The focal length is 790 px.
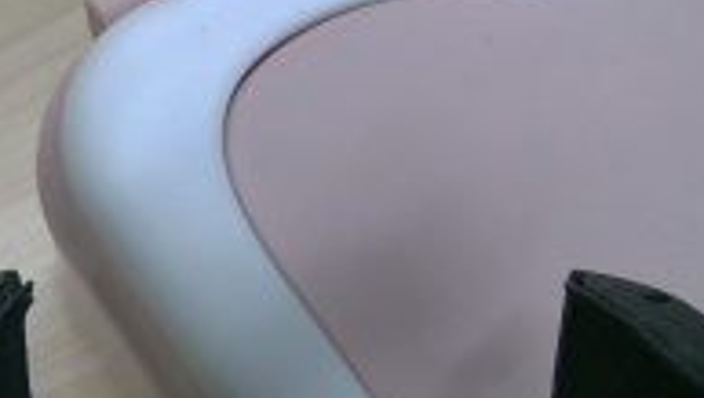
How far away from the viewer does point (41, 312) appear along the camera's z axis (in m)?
0.239

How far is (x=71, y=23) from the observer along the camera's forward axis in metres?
0.264

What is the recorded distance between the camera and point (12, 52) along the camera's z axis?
254 mm

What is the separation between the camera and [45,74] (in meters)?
0.257
